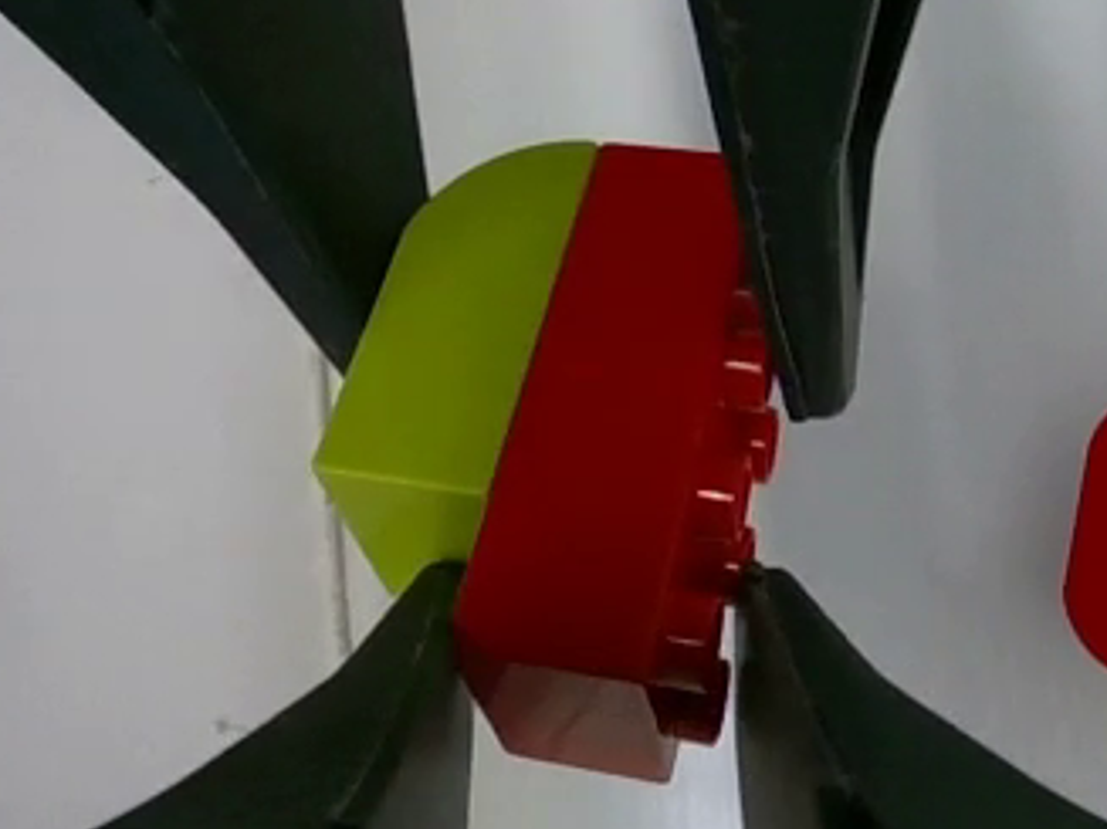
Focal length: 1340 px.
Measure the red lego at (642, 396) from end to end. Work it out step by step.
Actual size ≈ 6.8 cm
Opposite edges: (569, 761), (691, 154)
Apparent size = √((691 − 569)² + (761 − 154)²) = 619 px
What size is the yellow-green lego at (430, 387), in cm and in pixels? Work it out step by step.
Actual size ≈ 4.9 cm
Opposite edges: (373, 570), (502, 157)
Apparent size = √((502 − 373)² + (570 − 157)²) = 433 px
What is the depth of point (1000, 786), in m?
0.09
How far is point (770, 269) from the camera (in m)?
0.13
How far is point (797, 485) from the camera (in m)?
0.34
